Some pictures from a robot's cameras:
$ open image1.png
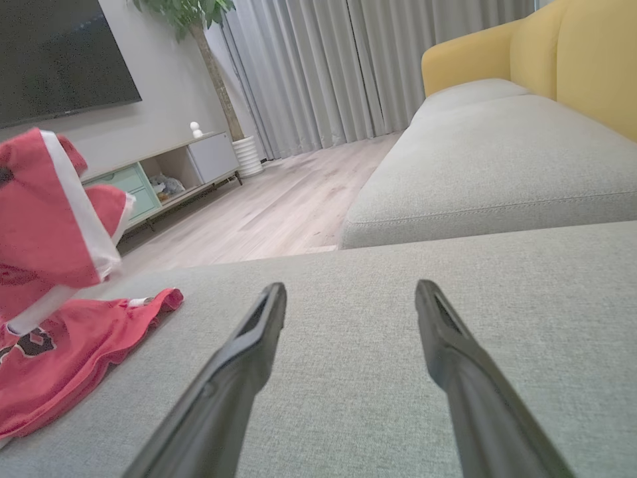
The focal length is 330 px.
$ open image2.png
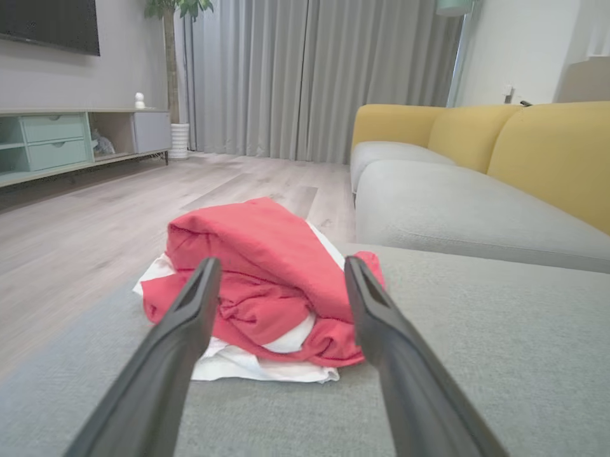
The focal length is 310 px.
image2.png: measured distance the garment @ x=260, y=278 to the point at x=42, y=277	1.13 m
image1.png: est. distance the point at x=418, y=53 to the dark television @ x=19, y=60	2.99 m
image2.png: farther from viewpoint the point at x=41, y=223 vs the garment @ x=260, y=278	The point at x=41, y=223
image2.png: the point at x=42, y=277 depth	0.97 m
